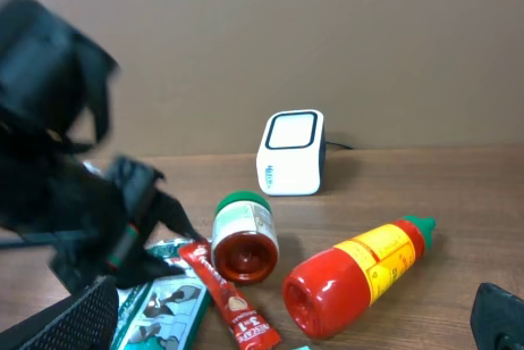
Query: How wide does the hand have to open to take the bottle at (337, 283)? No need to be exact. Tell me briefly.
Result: The estimated width of the bottle at (337, 283) is 5 cm.
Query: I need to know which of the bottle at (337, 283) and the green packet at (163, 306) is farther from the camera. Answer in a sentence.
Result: Of the bottle at (337, 283) and the green packet at (163, 306), the more remote from the camera is the green packet.
